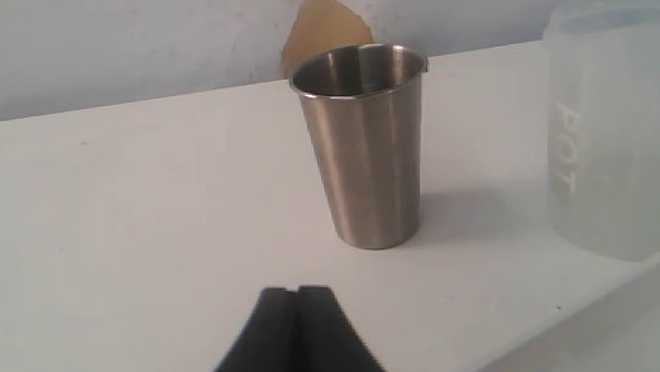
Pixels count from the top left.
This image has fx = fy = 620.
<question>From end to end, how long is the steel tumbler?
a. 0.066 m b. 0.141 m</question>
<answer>b</answer>
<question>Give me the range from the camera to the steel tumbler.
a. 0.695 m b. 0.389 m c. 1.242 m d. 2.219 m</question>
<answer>b</answer>
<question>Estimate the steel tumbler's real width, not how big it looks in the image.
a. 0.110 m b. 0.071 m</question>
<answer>b</answer>
